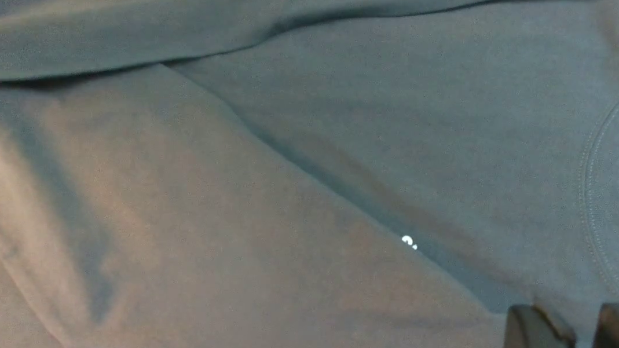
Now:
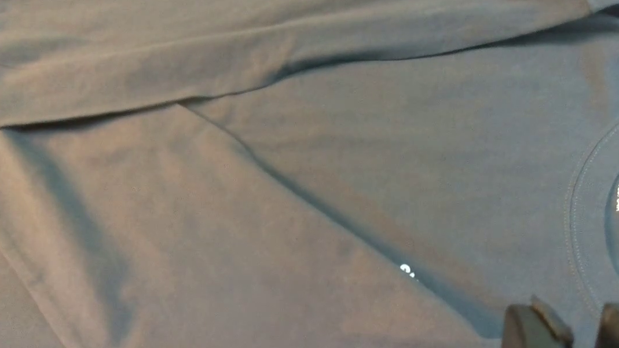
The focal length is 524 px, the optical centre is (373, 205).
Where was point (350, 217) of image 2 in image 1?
[347, 185]
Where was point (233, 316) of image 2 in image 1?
[223, 291]
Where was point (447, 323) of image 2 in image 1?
[452, 298]
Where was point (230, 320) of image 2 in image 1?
[219, 295]
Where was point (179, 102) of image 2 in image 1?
[163, 62]
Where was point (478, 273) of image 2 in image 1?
[486, 244]
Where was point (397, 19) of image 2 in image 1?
out of view
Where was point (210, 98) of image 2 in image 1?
[196, 57]
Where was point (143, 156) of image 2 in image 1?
[124, 120]
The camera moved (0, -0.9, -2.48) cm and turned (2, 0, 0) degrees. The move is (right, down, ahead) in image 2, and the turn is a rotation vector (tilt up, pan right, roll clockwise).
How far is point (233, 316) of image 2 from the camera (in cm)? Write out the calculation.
In image 1: (223, 291)
Lens distortion: small
Corrected for the turn = (223, 291) rotated by (-2, 0, 0) degrees = (222, 310)
Parallax in x = 222 − 233 = -11 px
Pixels from centre = 222 − 373 = -151 px
Depth = (focal length × move right − pixels from centre × move ahead) / parallax = (524 × 0 − (-151) × (-2.48)) / (-11) = (0 − 374.48) / (-11) = -374.48 / (-11) = 34.0 cm
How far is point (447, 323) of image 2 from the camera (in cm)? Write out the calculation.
In image 1: (452, 298)
Lens distortion: small
Corrected for the turn = (452, 298) rotated by (-2, 0, 0) degrees = (453, 317)
Parallax in x = 453 − 447 = 6 px, too small to triangulate
Depth by eye ≈ 32.9 cm
